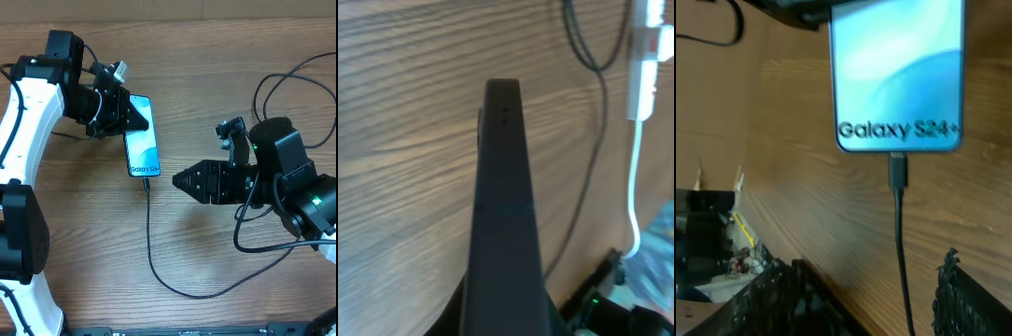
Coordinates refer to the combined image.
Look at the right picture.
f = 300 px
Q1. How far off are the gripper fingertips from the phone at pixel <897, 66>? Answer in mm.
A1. 120

